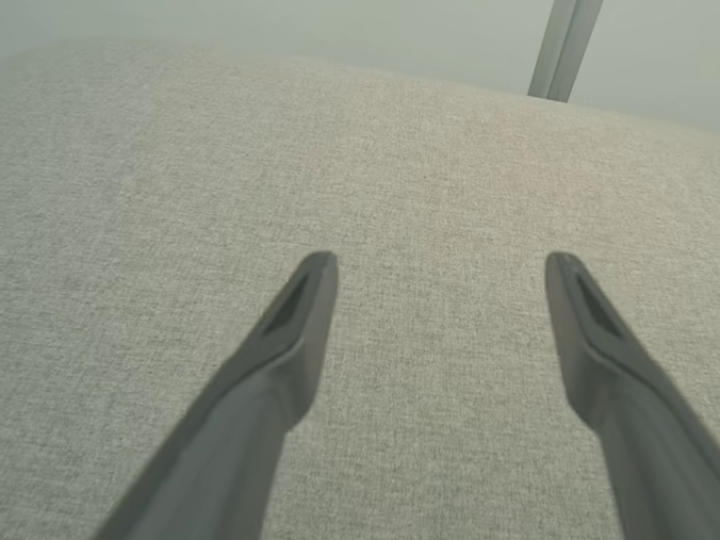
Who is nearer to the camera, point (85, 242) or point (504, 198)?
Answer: point (85, 242)
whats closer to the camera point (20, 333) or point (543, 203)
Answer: point (20, 333)
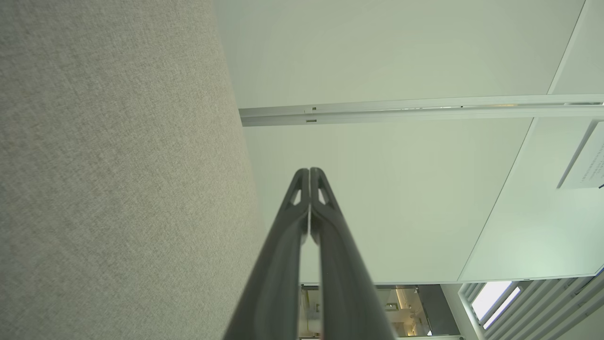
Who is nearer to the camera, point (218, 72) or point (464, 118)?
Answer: point (218, 72)
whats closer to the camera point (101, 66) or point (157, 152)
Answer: point (101, 66)
